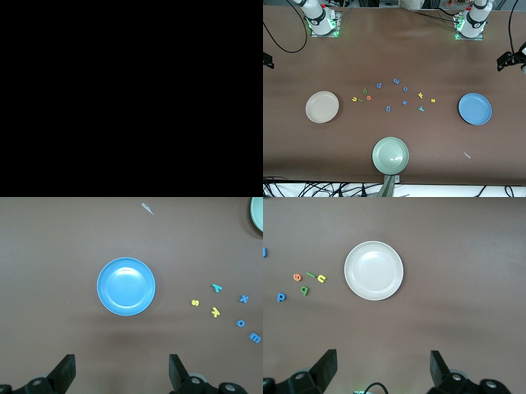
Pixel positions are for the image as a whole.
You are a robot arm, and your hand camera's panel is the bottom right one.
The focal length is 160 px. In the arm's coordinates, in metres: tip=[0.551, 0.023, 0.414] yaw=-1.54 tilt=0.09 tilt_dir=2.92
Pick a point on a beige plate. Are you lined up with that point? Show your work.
Beige plate: at (373, 270)
Where the gripper would land: (393, 290)
Offset right in the image ≈ -0.070 m
Offset up in the image ≈ 0.068 m
Image right, in the arm's axes = (cos(yaw), sin(yaw)) = (cos(-1.54), sin(-1.54)) = (0.031, -1.000)
Image up, in the arm's axes = (-sin(yaw), cos(yaw)) = (1.000, 0.031)
Move = offset right * image right + offset up * image up = -0.070 * (0.031, -1.000) + 0.068 * (1.000, 0.031) = (0.066, 0.072) m
Target = tip + move = (0.551, 0.023) + (0.066, 0.072) = (0.617, 0.095) m
Distance to move = sqrt(0.066^2 + 0.072^2) = 0.098 m
Lined up (within 0.02 m)? 0.098 >= 0.02, so no
